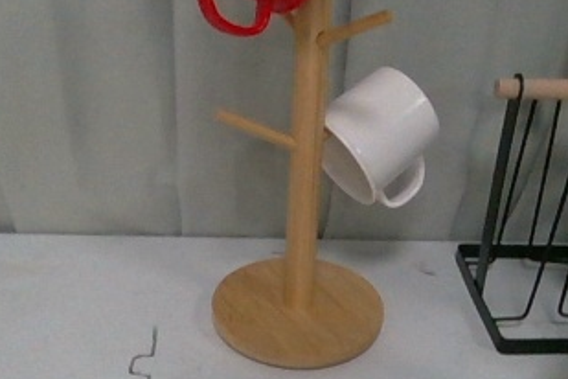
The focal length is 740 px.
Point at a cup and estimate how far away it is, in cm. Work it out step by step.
Position in the image: (379, 126)
Edge pixels: (359, 202), (396, 71)
Apparent size = sqrt((396 - 359)^2 + (202 - 71)^2) = 136 px
True size: about 9.1 cm
Distance from the camera = focal length * true size / apparent size = 740 * 9.1 / 136 = 49.5 cm
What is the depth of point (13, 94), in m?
0.539
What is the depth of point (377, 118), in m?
0.468
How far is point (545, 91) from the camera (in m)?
0.474
